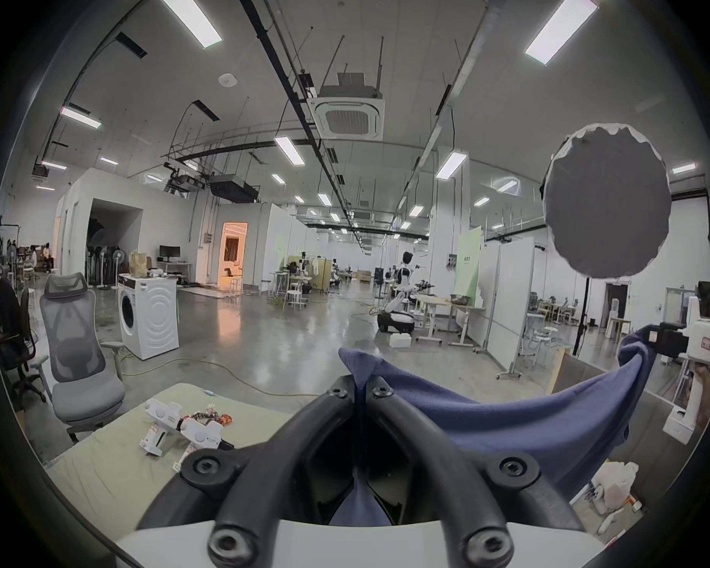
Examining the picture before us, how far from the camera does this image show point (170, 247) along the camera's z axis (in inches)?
195.32

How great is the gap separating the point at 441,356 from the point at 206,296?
581.6 centimetres

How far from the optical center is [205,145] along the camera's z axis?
536.6cm

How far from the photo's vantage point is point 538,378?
6.619 ft

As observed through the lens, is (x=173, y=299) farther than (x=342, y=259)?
No

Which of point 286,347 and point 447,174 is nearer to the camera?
point 286,347

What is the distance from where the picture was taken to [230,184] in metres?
5.24

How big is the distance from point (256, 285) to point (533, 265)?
6806mm

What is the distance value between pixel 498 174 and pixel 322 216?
6.17 metres

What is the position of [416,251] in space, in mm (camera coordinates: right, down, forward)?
(2034, -1094, 6959)

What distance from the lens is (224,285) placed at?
6.41 m

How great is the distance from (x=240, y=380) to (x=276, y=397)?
1.441 ft

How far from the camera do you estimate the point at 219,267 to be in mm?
6316

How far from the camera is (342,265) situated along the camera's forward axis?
7.19 m

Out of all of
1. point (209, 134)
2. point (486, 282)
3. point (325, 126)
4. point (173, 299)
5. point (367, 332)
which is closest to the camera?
point (173, 299)

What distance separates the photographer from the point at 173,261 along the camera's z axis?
5283 mm

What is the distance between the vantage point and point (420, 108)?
3.83 metres

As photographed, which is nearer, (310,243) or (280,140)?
(280,140)

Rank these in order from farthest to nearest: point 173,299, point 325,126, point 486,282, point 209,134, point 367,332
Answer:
1. point 209,134
2. point 367,332
3. point 486,282
4. point 325,126
5. point 173,299

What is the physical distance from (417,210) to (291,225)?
13.985 feet

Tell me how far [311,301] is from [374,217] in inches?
145.78

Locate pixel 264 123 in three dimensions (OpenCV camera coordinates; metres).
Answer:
(-2.558, -4.448, 4.622)

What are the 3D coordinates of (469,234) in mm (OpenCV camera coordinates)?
(2231, -969, 3800)
